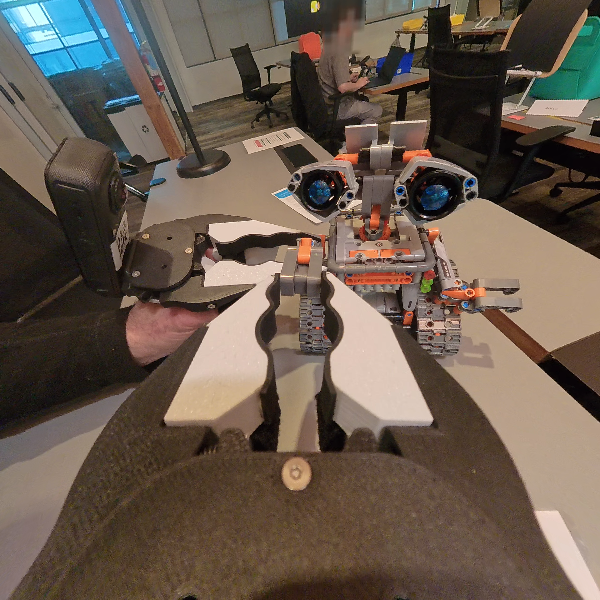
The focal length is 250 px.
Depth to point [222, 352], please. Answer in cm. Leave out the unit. 8.2
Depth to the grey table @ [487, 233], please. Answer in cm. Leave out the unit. 37.7
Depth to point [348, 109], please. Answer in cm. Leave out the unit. 246.2
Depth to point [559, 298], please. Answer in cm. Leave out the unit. 28.9
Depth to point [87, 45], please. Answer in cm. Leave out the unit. 400.1
